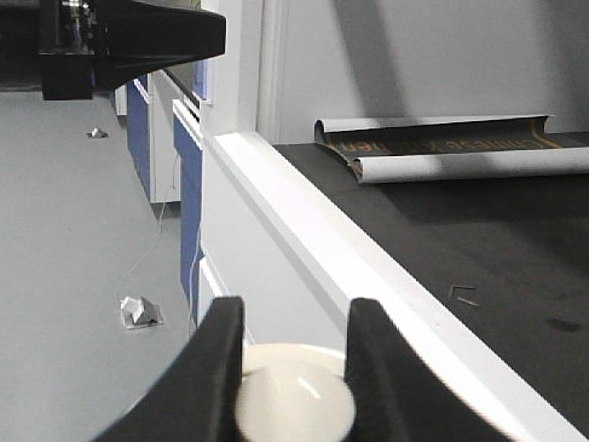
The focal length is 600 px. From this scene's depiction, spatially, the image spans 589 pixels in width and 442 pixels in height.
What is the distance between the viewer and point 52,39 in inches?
11.25

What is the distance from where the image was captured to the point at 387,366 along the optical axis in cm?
9.1

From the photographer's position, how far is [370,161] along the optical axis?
71.3 centimetres

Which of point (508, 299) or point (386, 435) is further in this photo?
point (508, 299)

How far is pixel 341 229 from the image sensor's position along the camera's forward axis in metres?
0.561

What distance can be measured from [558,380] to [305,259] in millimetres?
228

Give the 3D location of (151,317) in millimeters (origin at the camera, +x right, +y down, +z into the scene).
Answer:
(-449, 305, 1907)

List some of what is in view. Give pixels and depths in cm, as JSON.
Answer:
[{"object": "central knob", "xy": [294, 418], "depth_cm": 10.5}]

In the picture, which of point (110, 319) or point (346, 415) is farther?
point (110, 319)

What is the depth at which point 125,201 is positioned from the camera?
2.755 meters

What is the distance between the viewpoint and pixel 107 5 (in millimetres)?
300

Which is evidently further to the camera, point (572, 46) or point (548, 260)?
point (572, 46)

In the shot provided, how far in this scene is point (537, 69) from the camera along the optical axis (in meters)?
0.968

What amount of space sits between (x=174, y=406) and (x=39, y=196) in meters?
2.882

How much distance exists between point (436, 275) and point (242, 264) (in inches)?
12.52

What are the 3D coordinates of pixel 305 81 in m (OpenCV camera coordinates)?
(0.016, -0.196, 0.831)

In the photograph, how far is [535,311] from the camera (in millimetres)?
491

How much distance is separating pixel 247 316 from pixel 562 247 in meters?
0.385
